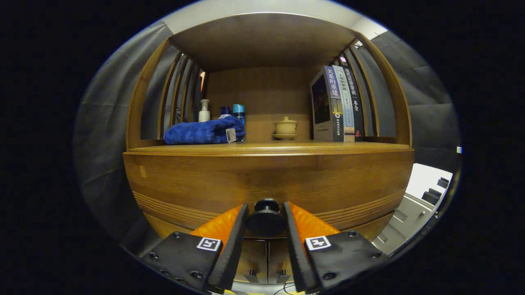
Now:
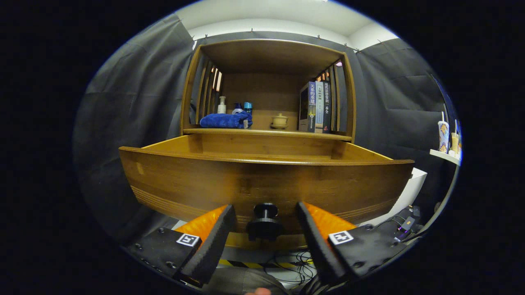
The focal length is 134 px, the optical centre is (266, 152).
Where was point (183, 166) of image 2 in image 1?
moved
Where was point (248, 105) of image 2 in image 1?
[239, 109]
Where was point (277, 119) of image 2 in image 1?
[282, 125]
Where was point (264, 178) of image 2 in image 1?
moved
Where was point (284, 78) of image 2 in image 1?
[286, 71]
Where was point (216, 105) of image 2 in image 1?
[197, 111]
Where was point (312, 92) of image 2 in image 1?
[331, 79]
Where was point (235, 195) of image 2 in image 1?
moved
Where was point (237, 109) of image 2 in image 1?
[224, 115]
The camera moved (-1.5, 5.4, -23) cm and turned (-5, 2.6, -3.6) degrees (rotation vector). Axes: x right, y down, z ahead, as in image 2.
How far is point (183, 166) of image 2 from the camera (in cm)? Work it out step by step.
Same point in image 1: it moved, so can't triangulate
Depth by eye ≈ 13.5 cm
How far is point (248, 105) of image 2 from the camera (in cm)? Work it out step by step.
Same point in image 1: (239, 109)
Lens distortion: too large to triangulate
Depth by eye ≈ 68.7 cm
